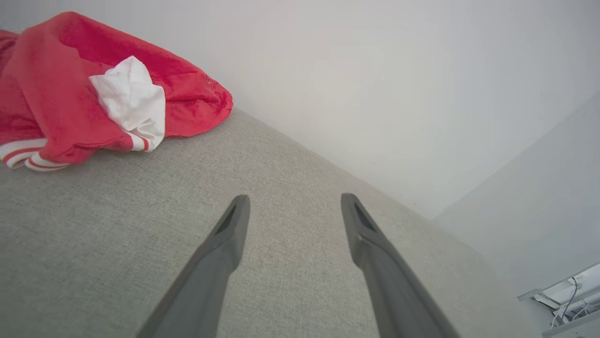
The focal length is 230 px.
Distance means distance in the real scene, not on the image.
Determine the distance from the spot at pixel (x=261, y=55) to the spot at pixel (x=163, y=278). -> About 457 mm
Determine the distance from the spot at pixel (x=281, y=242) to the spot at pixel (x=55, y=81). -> About 241 mm
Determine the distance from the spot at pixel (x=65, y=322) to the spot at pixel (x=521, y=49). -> About 812 mm
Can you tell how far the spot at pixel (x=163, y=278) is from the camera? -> About 174 mm
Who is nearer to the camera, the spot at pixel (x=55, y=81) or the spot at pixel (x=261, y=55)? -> The spot at pixel (x=55, y=81)
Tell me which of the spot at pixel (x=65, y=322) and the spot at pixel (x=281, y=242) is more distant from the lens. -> The spot at pixel (x=281, y=242)
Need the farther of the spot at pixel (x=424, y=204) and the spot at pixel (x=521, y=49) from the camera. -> The spot at pixel (x=424, y=204)
